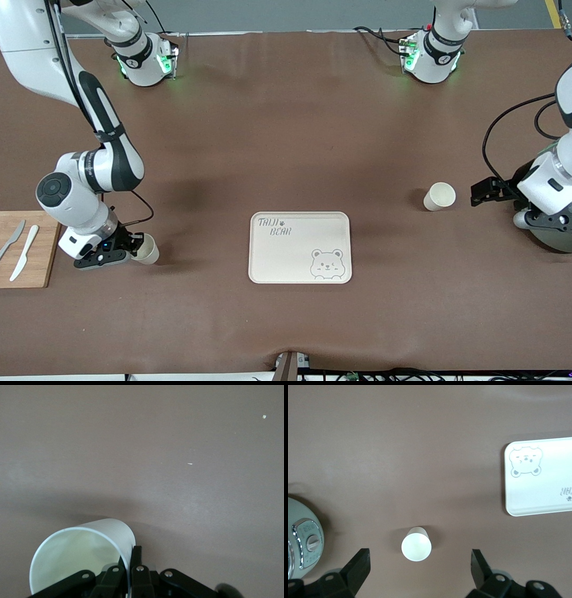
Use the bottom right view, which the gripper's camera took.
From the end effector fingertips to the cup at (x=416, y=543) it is 0.290 m.
